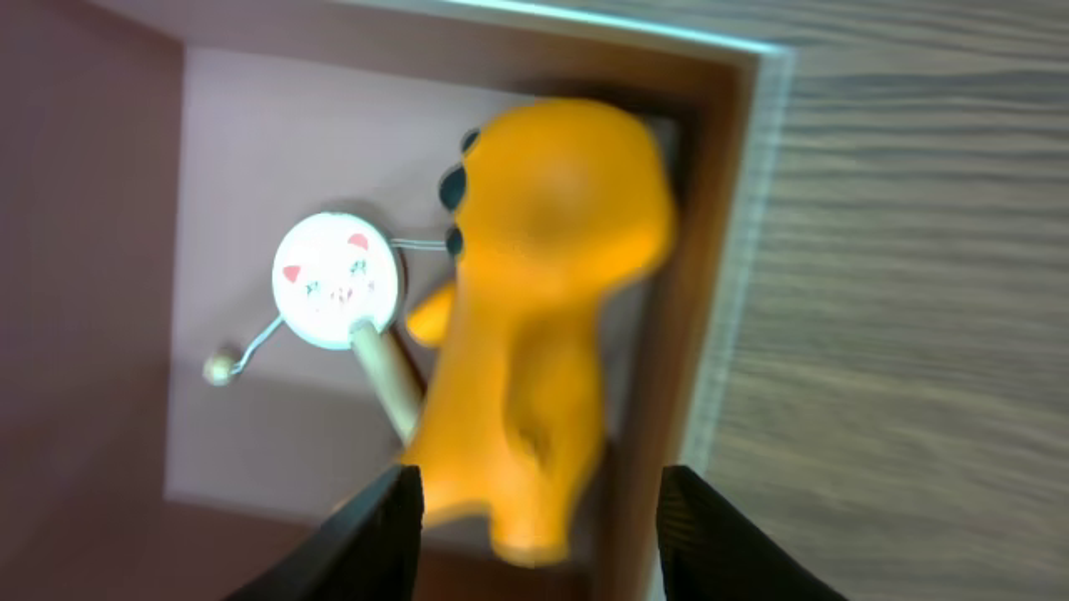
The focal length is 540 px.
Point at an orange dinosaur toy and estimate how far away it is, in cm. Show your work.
Pixel: (555, 191)
Edges: (454, 516), (594, 102)
Size in the image = sqrt((594 - 454)^2 + (516 - 102)^2) = 437 px
True size ≈ 13.1 cm
Distance from the camera = focal length * true size / size in the image = 540 * 13.1 / 437 = 16.2 cm
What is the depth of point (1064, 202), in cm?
19.8
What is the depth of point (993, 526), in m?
0.220
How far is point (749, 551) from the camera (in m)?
0.063
